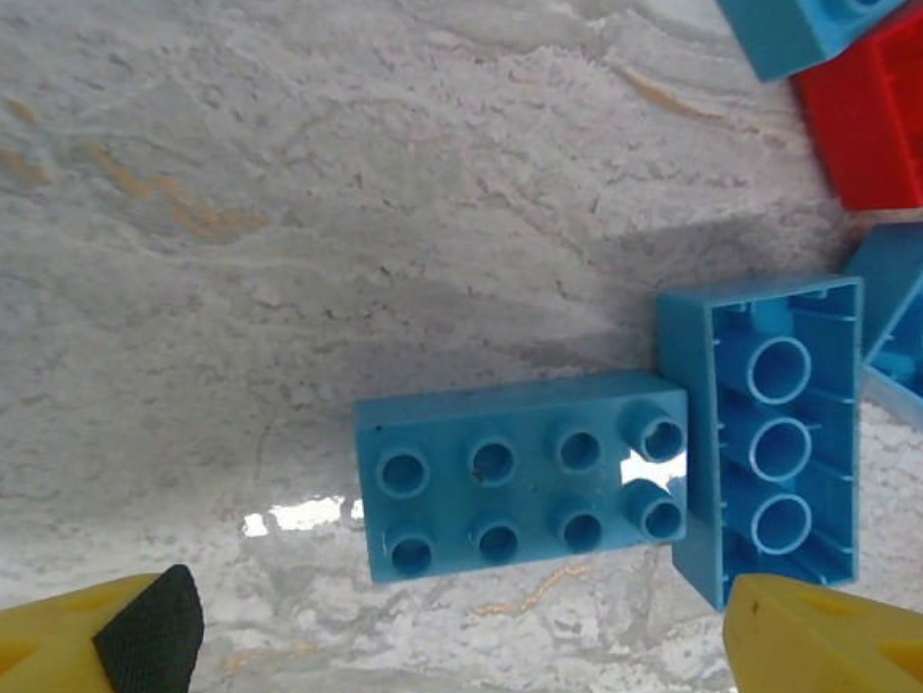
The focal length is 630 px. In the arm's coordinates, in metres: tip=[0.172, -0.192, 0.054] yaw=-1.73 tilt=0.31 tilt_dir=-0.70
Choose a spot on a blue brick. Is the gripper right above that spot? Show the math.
Blue brick: pixel (791, 32)
Going straight down, the gripper lands at: (435, 540)
Error right in the picture ≈ 0.066 m
Error up in the picture ≈ 0.092 m
Picture right, in the arm's axes = (cos(yaw), sin(yaw)) = (cos(-1.73), sin(-1.73)) = (-0.159, -0.987)
Picture up, in the arm's axes = (-sin(yaw), cos(yaw)) = (0.987, -0.159)
Move = error right × picture right + error up × picture up = 0.066 × (-0.159, -0.987) + 0.092 × (0.987, -0.159) = (0.080, -0.080) m
Target = tip + move = (0.172, -0.192) + (0.080, -0.080) = (0.252, -0.272) m
Distance to move = √(0.080² + (-0.080)²) = 0.113 m
Lined up (within 0.02 m)? 0.113 ≥ 0.02, so no
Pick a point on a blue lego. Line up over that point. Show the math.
Blue lego: pixel (558, 468)
Going straight down, the gripper lands at: (435, 540)
Error right in the picture ≈ 0.023 m
Error up in the picture ≈ 0.013 m
Picture right, in the arm's axes = (cos(yaw), sin(yaw)) = (cos(-1.73), sin(-1.73)) = (-0.159, -0.987)
Picture up, in the arm's axes = (-sin(yaw), cos(yaw)) = (0.987, -0.159)
Move = error right × picture right + error up × picture up = 0.023 × (-0.159, -0.987) + 0.013 × (0.987, -0.159) = (0.009, -0.025) m
Target = tip + move = (0.172, -0.192) + (0.009, -0.025) = (0.181, -0.217) m
Distance to move = √(0.009² + (-0.025)²) = 0.027 m
Lined up to begin with (within 0.02 m)? 0.027 ≥ 0.02, so no
